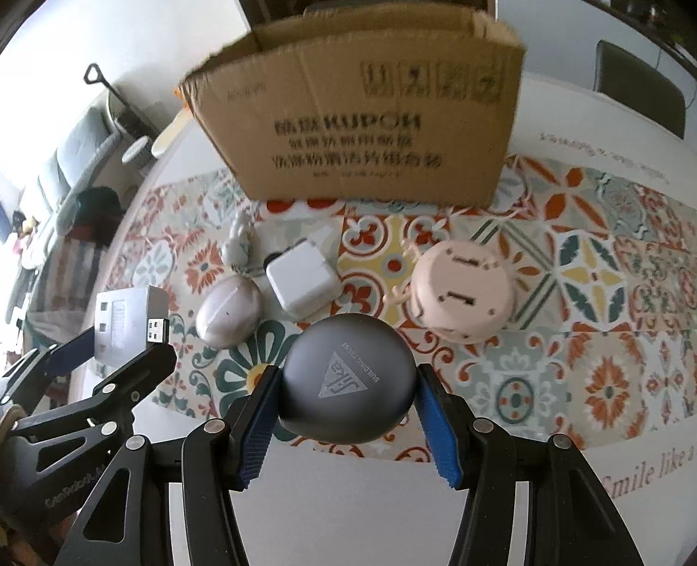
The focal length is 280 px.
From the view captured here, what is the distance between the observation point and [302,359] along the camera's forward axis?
10.4 cm

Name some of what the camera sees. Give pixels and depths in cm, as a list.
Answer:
- round dark grey case [346,377]: 9.7 cm
- keychain [238,244]: 22.9 cm
- white charger cube [302,281]: 19.4 cm
- silver egg-shaped case [229,311]: 19.6 cm
- open cardboard box [357,114]: 15.9 cm

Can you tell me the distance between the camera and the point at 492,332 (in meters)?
0.158

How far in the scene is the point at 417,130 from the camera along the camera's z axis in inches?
6.40

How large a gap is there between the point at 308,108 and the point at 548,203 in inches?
8.90

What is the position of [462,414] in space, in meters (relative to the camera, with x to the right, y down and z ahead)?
(0.035, 0.040, 0.076)

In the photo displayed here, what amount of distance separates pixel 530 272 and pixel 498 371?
8.4 centimetres

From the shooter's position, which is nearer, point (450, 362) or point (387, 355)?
point (387, 355)

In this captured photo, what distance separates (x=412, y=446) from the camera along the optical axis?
159 millimetres

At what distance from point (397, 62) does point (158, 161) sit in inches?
18.82

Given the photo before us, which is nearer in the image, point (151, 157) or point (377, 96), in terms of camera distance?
point (377, 96)

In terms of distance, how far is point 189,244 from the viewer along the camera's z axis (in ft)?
0.906

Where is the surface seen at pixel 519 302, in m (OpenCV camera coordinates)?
(0.127, 0.013, 0.185)

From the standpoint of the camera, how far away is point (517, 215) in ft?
0.710

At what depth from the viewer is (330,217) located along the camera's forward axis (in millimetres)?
250

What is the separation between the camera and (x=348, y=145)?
0.607 feet

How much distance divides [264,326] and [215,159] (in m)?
0.273

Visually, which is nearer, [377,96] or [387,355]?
[387,355]
